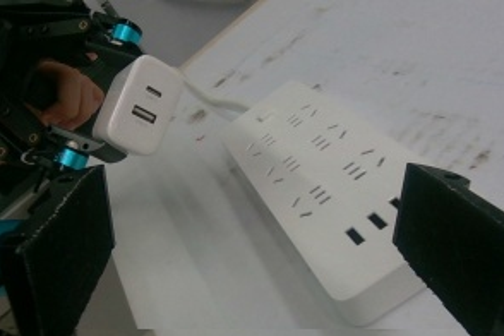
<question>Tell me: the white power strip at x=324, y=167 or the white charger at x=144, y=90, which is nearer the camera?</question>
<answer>The white charger, I think.</answer>
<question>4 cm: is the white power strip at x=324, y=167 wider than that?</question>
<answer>yes</answer>
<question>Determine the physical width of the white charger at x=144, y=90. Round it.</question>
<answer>Best guess: 4 cm.</answer>
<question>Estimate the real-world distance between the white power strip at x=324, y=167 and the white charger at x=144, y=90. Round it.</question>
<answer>Looks like 12 cm.</answer>
